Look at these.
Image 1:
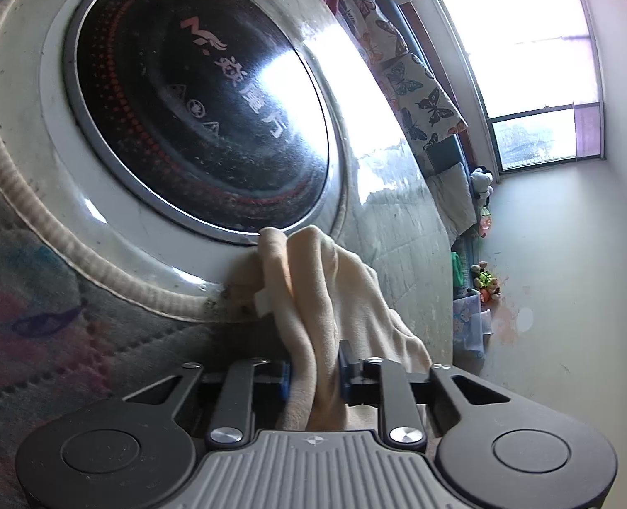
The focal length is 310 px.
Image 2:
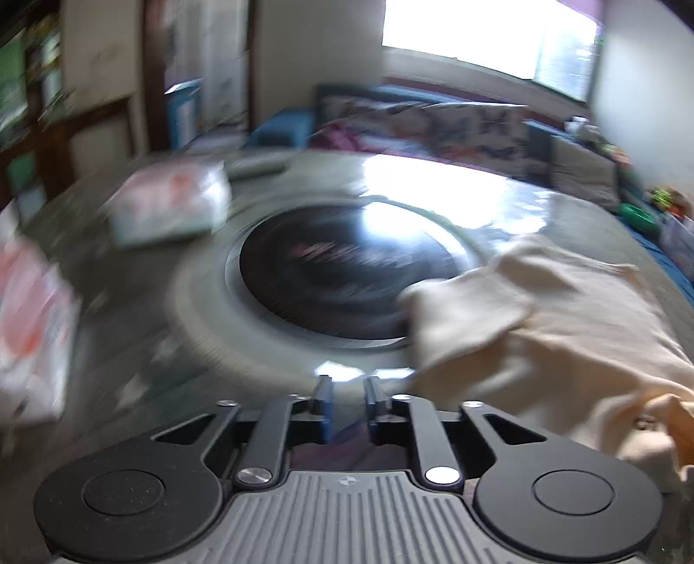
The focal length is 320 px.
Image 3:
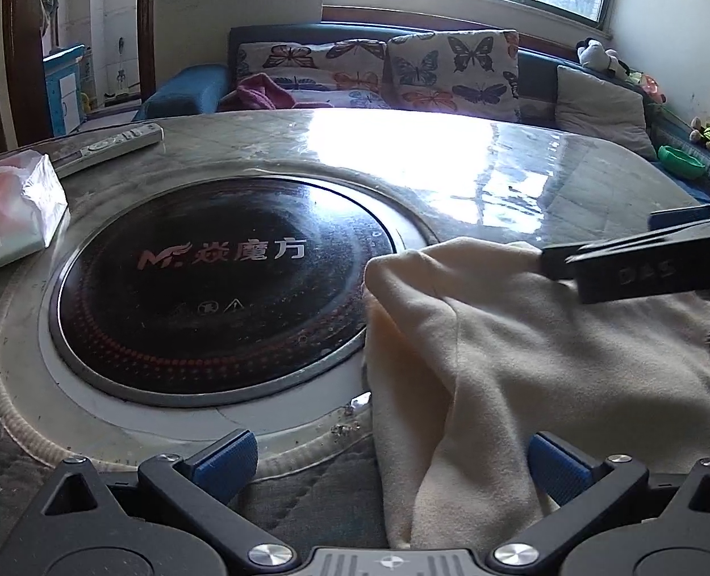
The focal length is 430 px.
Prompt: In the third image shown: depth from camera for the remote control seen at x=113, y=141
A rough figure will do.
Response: 38 cm.

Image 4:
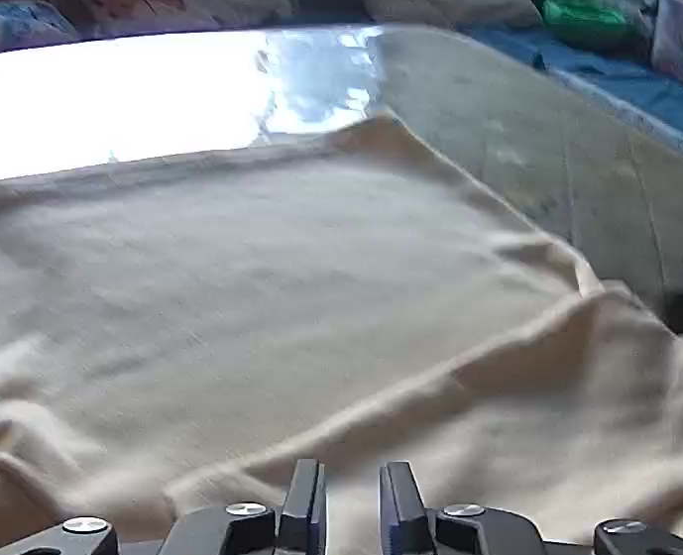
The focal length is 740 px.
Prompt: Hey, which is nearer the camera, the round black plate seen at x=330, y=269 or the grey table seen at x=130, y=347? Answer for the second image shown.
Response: The grey table.

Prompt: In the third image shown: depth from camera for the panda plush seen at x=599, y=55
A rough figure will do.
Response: 176 cm.

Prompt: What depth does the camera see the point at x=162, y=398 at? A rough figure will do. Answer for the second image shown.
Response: 17 cm.

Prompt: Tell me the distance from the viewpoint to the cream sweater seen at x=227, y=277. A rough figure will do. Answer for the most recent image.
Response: 30 cm.

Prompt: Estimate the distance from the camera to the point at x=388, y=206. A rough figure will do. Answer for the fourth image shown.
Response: 37 cm.

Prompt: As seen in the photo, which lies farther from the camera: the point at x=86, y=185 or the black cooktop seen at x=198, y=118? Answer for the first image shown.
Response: The black cooktop seen at x=198, y=118.

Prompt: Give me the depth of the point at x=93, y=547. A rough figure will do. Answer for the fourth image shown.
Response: 9 cm.

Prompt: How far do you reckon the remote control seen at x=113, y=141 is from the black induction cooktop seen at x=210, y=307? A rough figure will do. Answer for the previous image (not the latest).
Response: 30 cm.

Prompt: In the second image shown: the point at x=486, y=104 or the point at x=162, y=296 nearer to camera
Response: The point at x=162, y=296.

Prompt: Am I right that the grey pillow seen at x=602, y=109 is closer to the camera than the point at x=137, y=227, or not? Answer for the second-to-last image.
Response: No.

